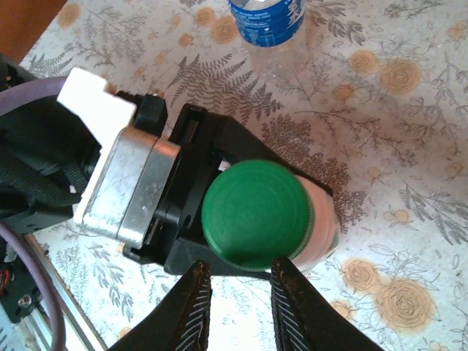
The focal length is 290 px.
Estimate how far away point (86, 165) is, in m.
0.190
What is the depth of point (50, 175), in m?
0.183
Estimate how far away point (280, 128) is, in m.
0.317
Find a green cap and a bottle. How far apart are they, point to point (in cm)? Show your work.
Green cap: at (257, 211), depth ≈ 9.8 cm
Bottle: at (270, 25), depth ≈ 23.1 cm
Offset across the image ≈ 13.8 cm
Depth offset = 23.1 - 9.8 = 13.3 cm
Total distance = √(offset across the image² + depth offset²) = √(13.8² + 13.3²) = 19.2 cm
